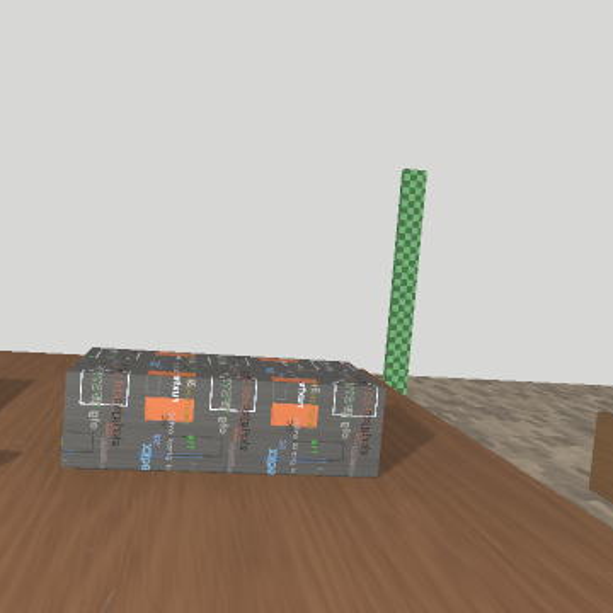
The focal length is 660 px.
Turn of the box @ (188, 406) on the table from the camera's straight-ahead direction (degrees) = 80
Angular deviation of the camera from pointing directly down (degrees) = 86
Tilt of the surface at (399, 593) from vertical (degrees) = 90
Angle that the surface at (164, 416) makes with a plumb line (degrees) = 0
